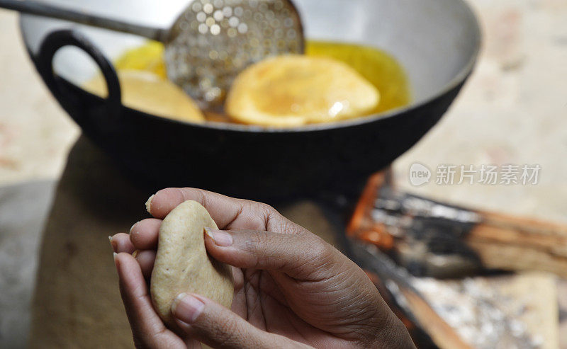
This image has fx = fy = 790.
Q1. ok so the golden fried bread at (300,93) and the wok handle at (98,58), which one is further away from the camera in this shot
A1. The golden fried bread

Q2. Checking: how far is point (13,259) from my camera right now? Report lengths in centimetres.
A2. 90.9 centimetres

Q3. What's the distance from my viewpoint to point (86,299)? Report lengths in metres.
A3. 0.734 metres

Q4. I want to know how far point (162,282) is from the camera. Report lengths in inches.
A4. 14.7 inches

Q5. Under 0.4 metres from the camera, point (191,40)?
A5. No

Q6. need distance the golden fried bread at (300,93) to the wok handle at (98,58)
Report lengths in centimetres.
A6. 20.0 centimetres

